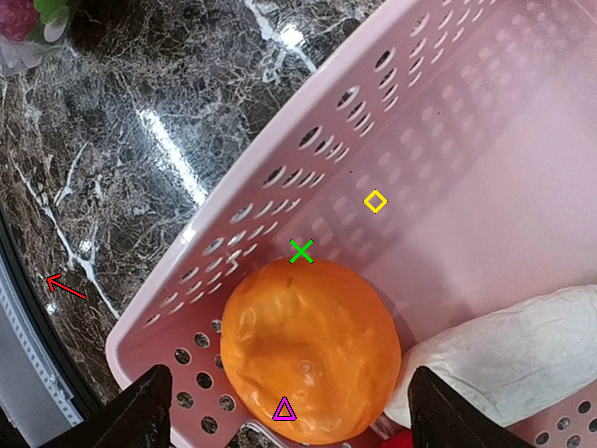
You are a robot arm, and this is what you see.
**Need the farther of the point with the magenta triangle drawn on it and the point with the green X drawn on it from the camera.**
point with the green X drawn on it

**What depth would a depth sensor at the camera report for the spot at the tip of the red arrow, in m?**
0.246

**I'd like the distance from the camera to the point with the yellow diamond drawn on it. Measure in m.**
0.146

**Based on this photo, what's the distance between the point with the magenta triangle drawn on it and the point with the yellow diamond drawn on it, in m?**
0.100

